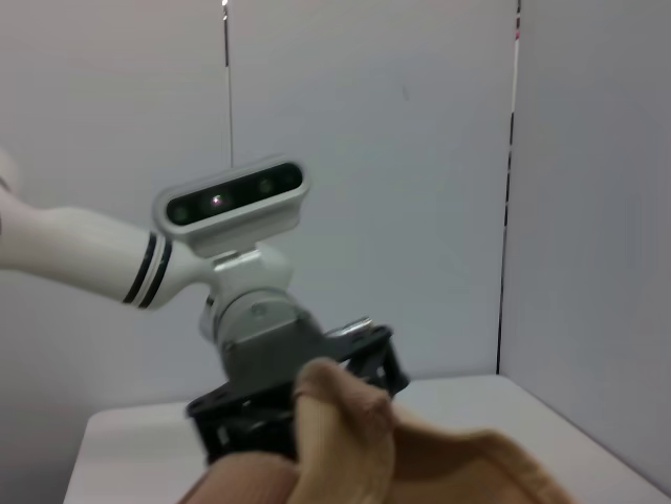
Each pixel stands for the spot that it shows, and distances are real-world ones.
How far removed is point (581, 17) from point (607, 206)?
0.734ft

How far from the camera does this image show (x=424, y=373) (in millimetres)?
951

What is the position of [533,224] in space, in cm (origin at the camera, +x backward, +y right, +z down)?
(-86.7, 25.9, -4.0)

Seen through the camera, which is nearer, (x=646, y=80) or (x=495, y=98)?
(x=646, y=80)

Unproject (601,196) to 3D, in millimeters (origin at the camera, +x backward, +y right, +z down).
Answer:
(-733, 296, -65)

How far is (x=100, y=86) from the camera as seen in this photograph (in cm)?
77.2

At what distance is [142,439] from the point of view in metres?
0.76

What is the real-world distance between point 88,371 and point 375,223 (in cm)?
42.6

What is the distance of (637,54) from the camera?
666 mm

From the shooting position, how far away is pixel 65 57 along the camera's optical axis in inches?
29.79

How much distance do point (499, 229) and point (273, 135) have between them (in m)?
0.36

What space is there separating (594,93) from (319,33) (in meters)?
0.34

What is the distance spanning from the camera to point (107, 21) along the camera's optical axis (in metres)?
0.76

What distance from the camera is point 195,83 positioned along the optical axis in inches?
31.34

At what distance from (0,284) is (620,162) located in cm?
73.6

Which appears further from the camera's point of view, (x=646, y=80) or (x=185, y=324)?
(x=185, y=324)

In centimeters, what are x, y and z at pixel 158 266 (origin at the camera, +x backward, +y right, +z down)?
(-46.1, -13.3, 0.9)

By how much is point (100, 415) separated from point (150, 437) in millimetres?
99

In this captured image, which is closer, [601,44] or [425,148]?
[601,44]

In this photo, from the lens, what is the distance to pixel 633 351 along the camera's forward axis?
700 mm

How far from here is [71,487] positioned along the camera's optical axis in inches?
26.06
